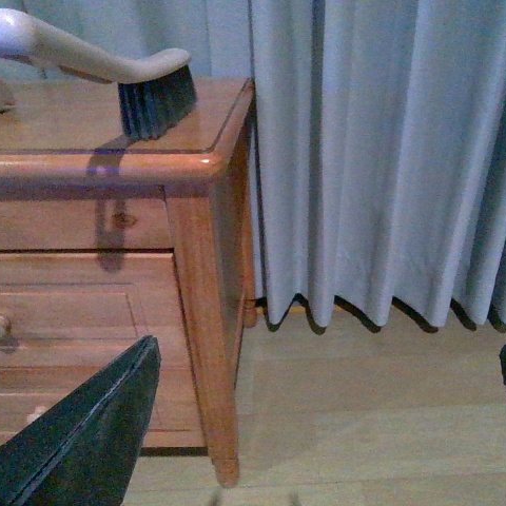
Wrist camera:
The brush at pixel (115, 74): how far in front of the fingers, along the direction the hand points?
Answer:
11.2 inches.
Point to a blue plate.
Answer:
I don't see a blue plate.
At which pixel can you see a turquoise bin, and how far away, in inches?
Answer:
I don't see a turquoise bin.
